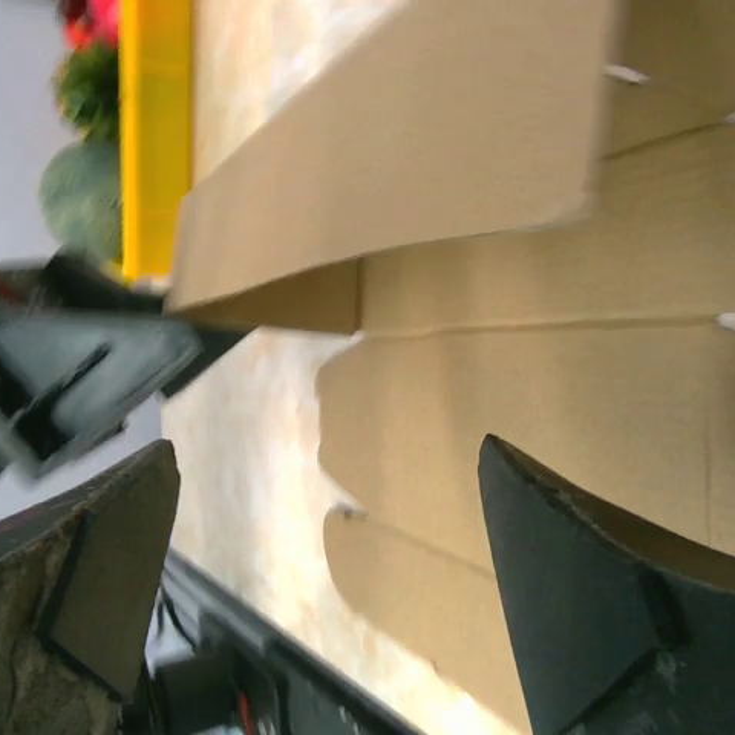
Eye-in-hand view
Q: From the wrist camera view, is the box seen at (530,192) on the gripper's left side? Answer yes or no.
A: no
